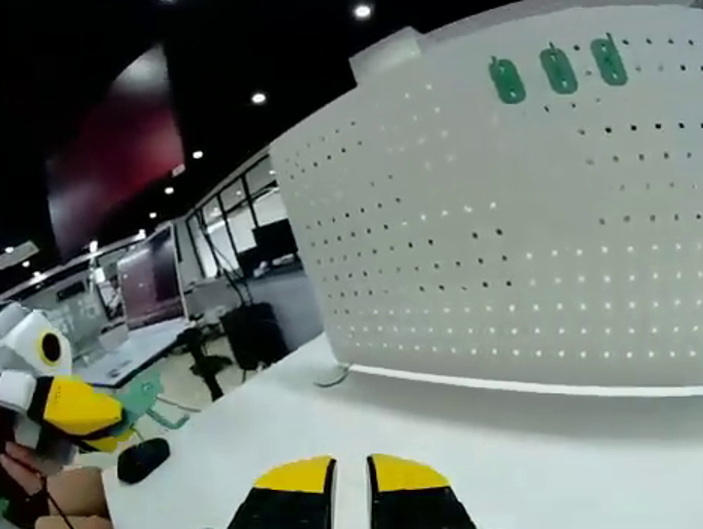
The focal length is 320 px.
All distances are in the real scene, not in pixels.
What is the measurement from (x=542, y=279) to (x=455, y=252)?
9.5cm

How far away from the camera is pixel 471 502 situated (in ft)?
0.603

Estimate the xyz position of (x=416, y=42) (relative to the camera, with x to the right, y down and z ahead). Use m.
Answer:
(0.546, -1.946, 2.234)

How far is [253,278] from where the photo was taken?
2.720 meters

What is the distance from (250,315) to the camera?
2579 millimetres

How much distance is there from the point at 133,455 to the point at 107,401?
1.114 feet

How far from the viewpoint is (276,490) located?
0.228ft

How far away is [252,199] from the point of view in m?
5.297

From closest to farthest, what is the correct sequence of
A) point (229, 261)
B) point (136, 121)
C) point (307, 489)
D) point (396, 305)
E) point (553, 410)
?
point (307, 489)
point (553, 410)
point (396, 305)
point (136, 121)
point (229, 261)

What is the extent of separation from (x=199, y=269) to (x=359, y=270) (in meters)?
6.191

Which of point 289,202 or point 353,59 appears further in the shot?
point 353,59

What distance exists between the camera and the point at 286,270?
100.86 inches

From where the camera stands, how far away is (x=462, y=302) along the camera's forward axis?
1.079 feet

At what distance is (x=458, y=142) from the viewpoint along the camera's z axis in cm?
28.1

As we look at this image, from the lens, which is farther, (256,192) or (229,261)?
(229,261)

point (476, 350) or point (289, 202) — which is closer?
point (476, 350)

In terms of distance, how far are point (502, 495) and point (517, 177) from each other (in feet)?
0.890

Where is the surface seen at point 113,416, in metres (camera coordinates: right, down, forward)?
(-0.110, 0.065, 0.103)

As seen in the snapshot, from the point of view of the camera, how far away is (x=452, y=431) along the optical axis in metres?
0.279

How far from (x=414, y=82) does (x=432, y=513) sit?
0.341 metres

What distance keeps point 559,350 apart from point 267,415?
1.284 ft

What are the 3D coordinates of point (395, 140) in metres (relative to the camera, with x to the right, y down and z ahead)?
(0.046, -0.134, 0.323)

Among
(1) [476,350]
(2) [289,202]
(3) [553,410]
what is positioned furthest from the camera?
(2) [289,202]
